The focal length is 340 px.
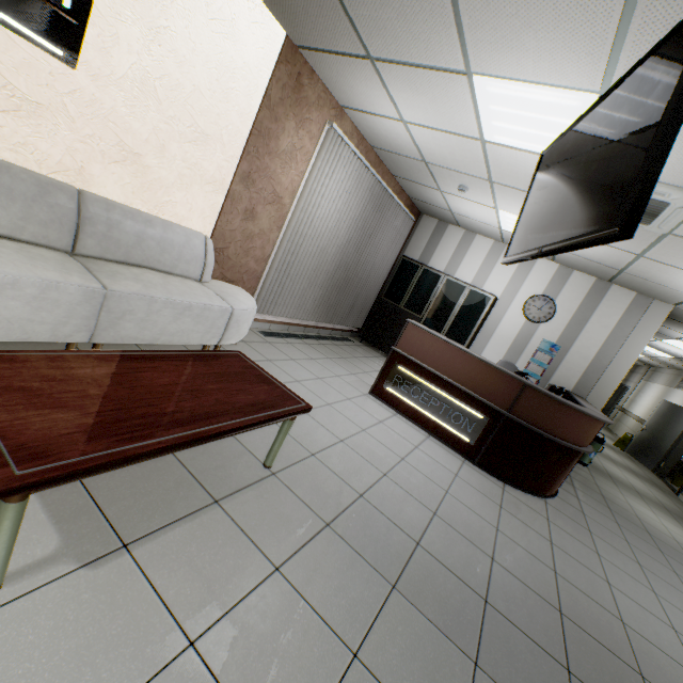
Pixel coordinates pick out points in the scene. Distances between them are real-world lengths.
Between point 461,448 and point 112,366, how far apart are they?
3.87m

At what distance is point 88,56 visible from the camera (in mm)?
2463

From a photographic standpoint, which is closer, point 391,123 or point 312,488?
point 312,488

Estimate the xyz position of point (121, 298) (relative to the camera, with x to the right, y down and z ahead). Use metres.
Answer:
(-1.66, -0.33, 2.57)

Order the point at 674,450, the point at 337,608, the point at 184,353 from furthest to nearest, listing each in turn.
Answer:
the point at 674,450
the point at 184,353
the point at 337,608

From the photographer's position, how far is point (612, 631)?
2465 mm

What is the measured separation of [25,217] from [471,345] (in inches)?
282

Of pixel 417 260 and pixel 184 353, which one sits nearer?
pixel 184 353

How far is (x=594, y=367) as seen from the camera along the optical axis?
6.40 m

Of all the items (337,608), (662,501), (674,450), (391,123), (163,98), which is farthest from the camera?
(674,450)

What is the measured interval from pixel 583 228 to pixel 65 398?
2.38 m

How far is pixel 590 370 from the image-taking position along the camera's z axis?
21.1 feet

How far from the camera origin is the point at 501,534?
3.00 metres

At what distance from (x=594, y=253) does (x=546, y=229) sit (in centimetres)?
424

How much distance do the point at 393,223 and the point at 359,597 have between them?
6.47m

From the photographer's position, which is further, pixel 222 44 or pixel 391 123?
pixel 391 123

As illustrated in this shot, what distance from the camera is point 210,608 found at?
142 centimetres

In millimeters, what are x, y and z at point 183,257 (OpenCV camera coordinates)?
(-1627, -860, 3506)

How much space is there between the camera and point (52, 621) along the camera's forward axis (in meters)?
1.16

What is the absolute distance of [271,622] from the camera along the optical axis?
1475 millimetres

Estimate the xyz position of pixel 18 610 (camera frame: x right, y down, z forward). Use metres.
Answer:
(-1.08, 0.91, 1.15)

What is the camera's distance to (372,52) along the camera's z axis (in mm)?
3111

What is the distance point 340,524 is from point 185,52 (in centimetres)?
394
